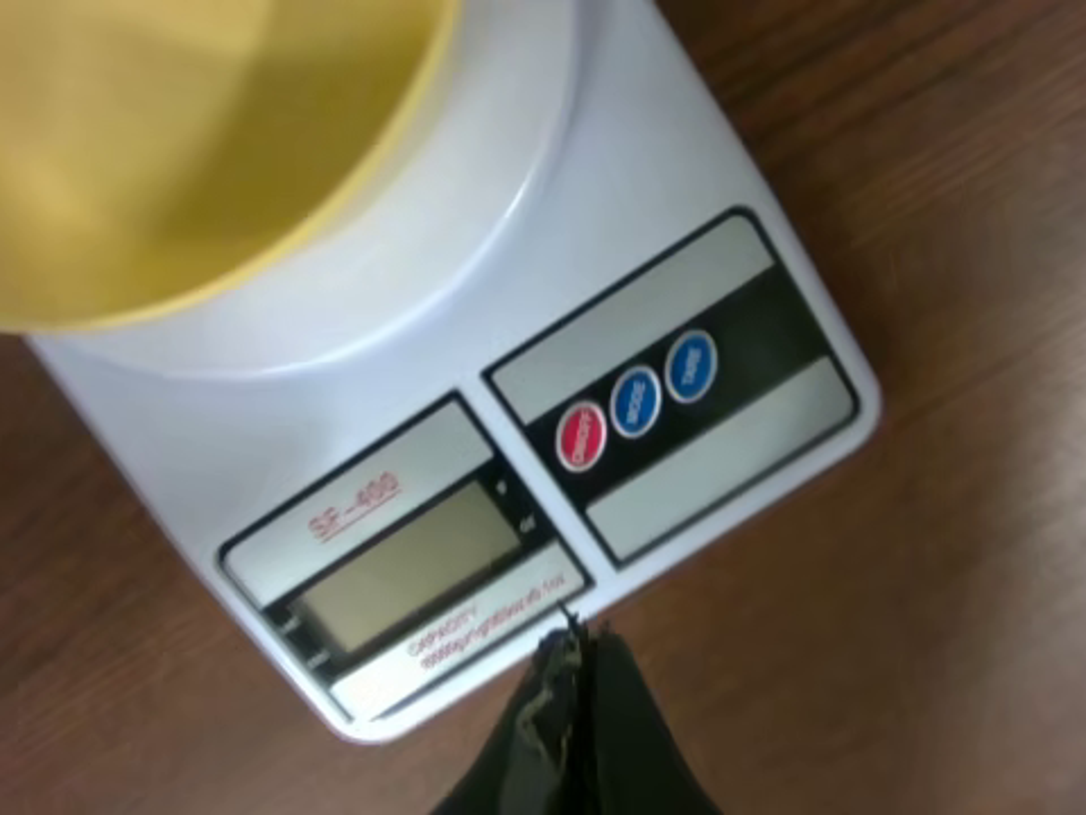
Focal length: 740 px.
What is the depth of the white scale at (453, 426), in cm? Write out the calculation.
Real size ≈ 15.2 cm
Edge pixels: (179, 547), (753, 164)
Size in the image = √((753 - 179)² + (547 - 164)²) = 690 px
Distance = focal length · real size / size in the image = 740 · 15.2 / 690 = 16.3 cm
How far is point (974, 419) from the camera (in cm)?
18.2
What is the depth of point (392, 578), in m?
0.168
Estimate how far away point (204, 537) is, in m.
0.165
